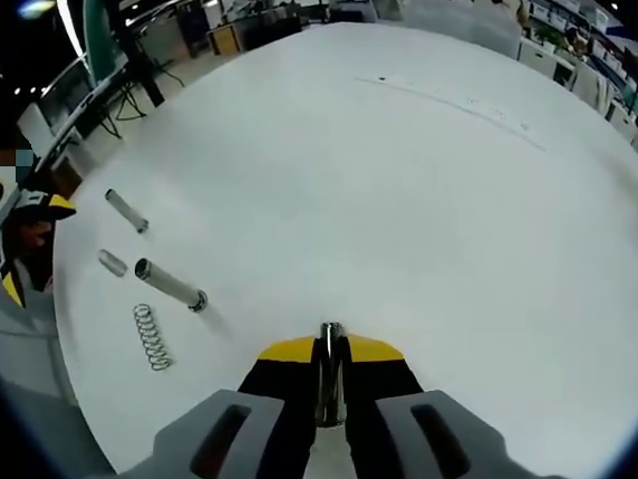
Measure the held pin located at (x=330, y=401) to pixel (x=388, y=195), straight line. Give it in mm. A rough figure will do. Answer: 144 millimeters
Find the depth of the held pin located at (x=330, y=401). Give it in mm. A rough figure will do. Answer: 98 millimeters
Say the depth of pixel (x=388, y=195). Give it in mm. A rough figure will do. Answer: 172 millimeters
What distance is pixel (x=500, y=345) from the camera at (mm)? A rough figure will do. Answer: 103 millimeters
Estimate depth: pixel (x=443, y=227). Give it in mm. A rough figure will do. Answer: 152 millimeters
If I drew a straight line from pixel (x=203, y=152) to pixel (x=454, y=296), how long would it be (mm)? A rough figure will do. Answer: 289 millimeters
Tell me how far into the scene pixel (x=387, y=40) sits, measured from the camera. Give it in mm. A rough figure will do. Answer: 459 millimeters
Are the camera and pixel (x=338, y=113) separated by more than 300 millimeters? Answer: no
